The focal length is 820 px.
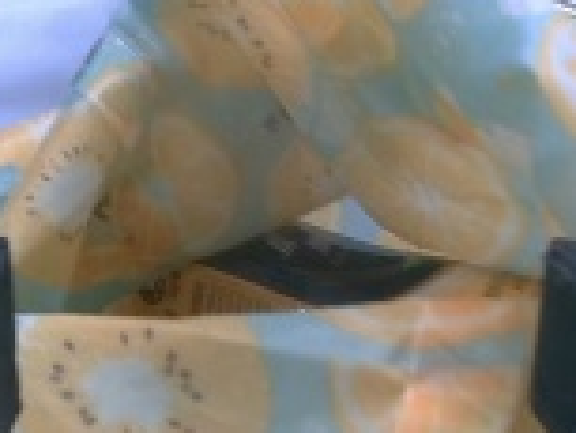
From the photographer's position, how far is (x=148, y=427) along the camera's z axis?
0.433 ft

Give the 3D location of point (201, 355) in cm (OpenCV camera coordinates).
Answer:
(-1.5, 2.3, 13.7)

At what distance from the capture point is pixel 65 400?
134 mm

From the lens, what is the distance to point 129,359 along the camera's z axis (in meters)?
0.137

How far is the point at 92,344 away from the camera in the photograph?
0.456 ft

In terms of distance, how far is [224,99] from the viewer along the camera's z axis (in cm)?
21.2

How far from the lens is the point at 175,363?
0.448ft

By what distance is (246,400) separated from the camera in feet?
0.437

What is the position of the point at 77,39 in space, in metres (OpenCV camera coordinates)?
(-0.136, -0.114, 0.518)

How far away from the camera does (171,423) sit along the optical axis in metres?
0.132

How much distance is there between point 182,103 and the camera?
0.212 m

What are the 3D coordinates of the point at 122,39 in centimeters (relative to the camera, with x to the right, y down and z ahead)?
(-4.2, -4.5, 20.5)
